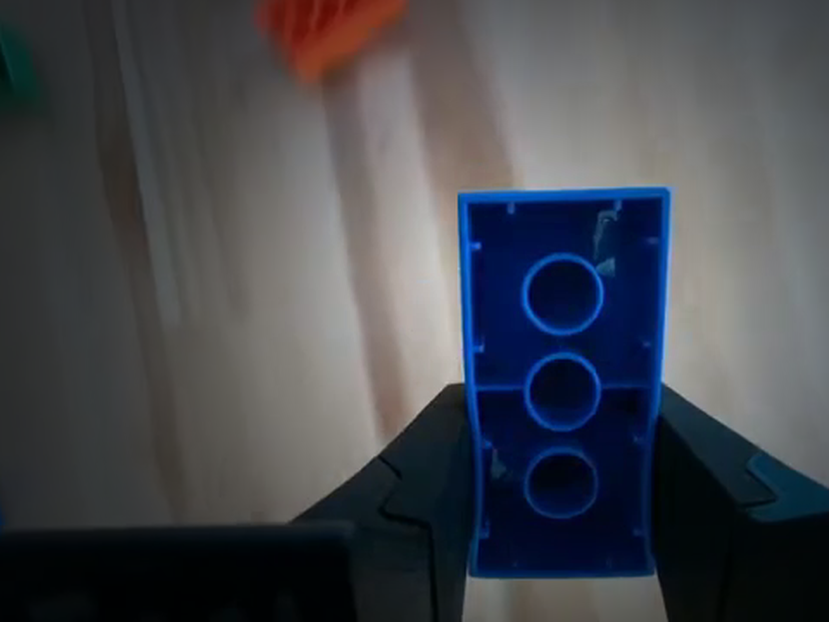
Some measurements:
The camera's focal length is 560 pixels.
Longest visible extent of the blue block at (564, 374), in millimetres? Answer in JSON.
{"result_mm": 61}
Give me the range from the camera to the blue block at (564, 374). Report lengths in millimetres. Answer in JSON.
{"result_mm": 91}
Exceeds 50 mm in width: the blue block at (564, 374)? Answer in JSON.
{"result": false}
